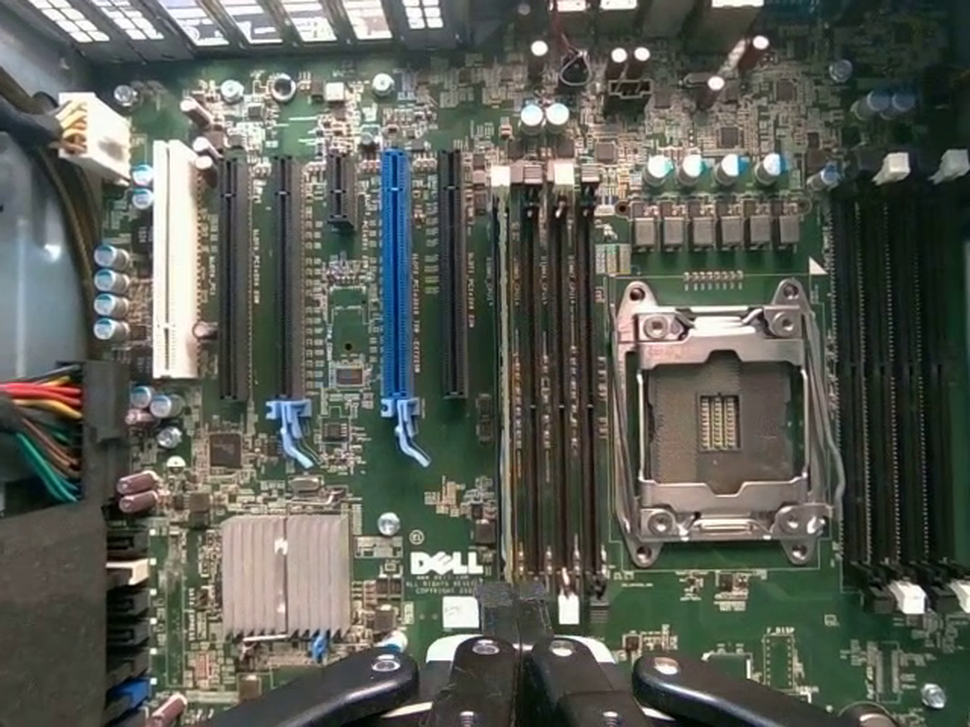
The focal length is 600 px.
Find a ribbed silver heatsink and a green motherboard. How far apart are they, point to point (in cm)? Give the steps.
Ribbed silver heatsink: at (287, 573), depth ≈ 21.3 cm
Green motherboard: at (453, 499), depth ≈ 22.1 cm
Gap across the image ≈ 6.5 cm
Depth gap = 22.1 − 21.3 = 0.8 cm
Total distance = √(gap across the image² + depth gap²) = √(6.5² + 0.8²) = 6.5 cm
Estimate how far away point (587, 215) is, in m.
0.22
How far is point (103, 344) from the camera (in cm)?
22.7
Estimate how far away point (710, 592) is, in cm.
21.6
